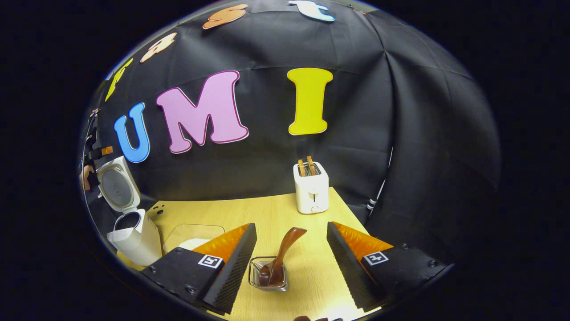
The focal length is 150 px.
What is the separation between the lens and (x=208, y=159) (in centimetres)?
53.7

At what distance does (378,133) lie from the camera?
525mm

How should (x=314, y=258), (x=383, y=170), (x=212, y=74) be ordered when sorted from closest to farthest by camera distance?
(x=314, y=258), (x=212, y=74), (x=383, y=170)

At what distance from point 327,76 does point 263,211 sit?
2.221 feet

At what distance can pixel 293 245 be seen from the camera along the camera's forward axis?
0.39 meters

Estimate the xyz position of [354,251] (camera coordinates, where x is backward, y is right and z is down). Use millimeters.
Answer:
(-79, 51, 73)

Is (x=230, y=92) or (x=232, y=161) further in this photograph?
(x=232, y=161)

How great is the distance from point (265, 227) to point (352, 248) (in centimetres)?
45.8

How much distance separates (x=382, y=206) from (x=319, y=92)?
66.6 centimetres

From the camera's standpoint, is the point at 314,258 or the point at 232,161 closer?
the point at 314,258

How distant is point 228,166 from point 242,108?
0.916ft

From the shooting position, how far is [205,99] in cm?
40.4

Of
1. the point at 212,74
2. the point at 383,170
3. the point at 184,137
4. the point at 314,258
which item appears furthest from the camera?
the point at 383,170

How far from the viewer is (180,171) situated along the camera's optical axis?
1.758 ft

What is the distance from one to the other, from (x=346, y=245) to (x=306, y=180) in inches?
15.97

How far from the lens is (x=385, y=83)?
0.40m

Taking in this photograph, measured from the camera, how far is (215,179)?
1.956 ft

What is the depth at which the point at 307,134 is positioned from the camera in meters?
0.57

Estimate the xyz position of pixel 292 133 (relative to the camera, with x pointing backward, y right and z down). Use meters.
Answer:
(-0.552, 0.028, -0.141)

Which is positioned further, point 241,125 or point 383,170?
point 383,170

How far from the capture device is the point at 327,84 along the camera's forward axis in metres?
0.46

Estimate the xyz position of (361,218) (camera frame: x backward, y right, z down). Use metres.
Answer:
(-0.683, 0.433, 0.350)

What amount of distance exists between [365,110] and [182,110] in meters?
0.73
